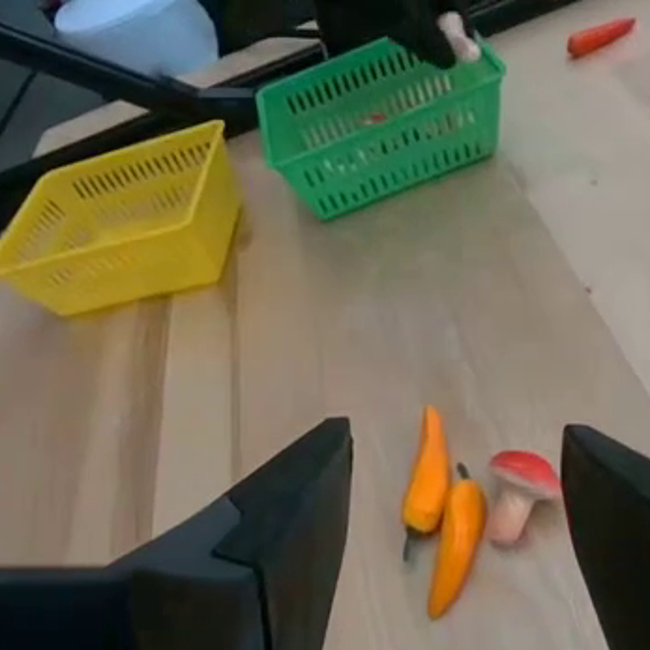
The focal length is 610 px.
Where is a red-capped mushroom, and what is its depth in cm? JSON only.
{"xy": [525, 474], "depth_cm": 22.4}
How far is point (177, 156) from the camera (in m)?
0.432
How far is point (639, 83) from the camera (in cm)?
39.8
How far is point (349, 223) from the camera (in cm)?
39.4
